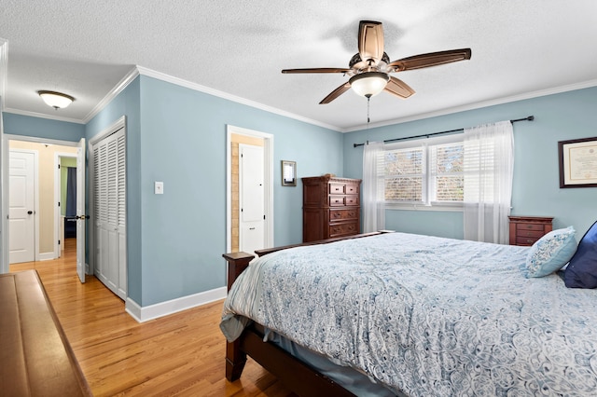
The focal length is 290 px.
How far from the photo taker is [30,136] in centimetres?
425

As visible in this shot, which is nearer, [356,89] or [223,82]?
[356,89]

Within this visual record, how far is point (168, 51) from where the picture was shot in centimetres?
256

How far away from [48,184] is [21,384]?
22.2 feet

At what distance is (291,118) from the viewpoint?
4.49 metres

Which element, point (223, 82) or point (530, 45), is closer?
point (530, 45)

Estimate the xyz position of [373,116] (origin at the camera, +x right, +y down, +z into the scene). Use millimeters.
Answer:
(1183, -1301, 4535)

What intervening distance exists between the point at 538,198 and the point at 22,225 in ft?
27.1

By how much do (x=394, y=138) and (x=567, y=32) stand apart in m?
2.62

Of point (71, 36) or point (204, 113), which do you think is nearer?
point (71, 36)

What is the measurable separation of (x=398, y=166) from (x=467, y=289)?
3.71 m

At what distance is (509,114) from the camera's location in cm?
369

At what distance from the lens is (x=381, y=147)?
4875 millimetres

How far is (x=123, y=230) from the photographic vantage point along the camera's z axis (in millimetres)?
3354

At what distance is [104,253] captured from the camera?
4074mm

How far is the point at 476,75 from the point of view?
304cm

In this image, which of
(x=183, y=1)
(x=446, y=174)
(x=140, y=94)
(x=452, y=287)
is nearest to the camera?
(x=452, y=287)

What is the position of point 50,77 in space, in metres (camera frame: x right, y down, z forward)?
(-2.66, -1.30, 3.09)

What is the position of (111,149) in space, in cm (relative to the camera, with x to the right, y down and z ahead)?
(-239, -62, 367)

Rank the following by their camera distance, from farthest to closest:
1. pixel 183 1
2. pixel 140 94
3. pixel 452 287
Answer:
pixel 140 94, pixel 183 1, pixel 452 287

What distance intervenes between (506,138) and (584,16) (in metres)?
1.79

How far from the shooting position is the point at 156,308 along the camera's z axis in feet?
9.73

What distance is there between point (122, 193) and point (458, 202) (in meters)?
4.39
